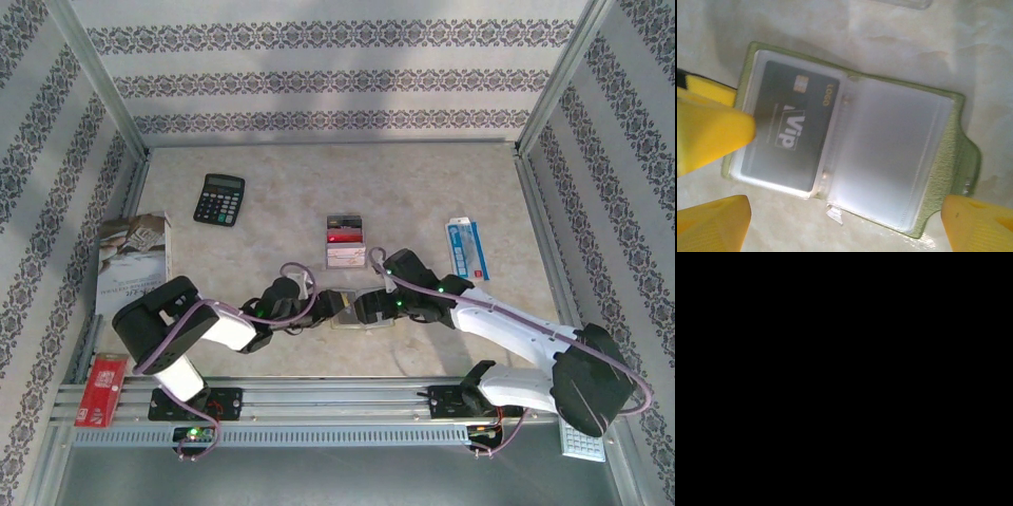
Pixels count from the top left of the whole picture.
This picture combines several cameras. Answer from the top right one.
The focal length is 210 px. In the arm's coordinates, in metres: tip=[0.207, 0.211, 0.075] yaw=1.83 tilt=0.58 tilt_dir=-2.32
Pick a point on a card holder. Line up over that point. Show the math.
Card holder: pixel (855, 152)
Spot straight below the gripper: (872, 179)
Gap right in the picture ~ -0.011 m
Gap up in the picture ~ 0.020 m
Picture right, in the arm's axes = (cos(yaw), sin(yaw)) = (cos(1.83), sin(1.83)) = (-0.256, 0.967)
Picture up, in the arm's axes = (-sin(yaw), cos(yaw)) = (-0.967, -0.256)
Move = gap right * picture right + gap up * picture up = -0.011 * (-0.256, 0.967) + 0.020 * (-0.967, -0.256) = (-0.017, -0.016) m
Goal = tip + move = (0.207, 0.211) + (-0.017, -0.016) = (0.190, 0.195) m
Length of the move = sqrt((-0.017)**2 + (-0.016)**2) = 0.023 m
Lined up already (within 0.02 m)? 0.023 >= 0.02, so no
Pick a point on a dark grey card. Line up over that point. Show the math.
Dark grey card: pixel (790, 144)
Spot straight below the gripper: (872, 179)
Gap right in the picture ~ -0.055 m
Gap up in the picture ~ 0.025 m
Picture right, in the arm's axes = (cos(yaw), sin(yaw)) = (cos(1.83), sin(1.83)) = (-0.256, 0.967)
Picture up, in the arm's axes = (-sin(yaw), cos(yaw)) = (-0.967, -0.256)
Move = gap right * picture right + gap up * picture up = -0.055 * (-0.256, 0.967) + 0.025 * (-0.967, -0.256) = (-0.010, -0.060) m
Goal = tip + move = (0.207, 0.211) + (-0.010, -0.060) = (0.197, 0.151) m
Length of the move = sqrt((-0.010)**2 + (-0.060)**2) = 0.061 m
Lined up already (within 0.02 m)? 0.061 >= 0.02, so no
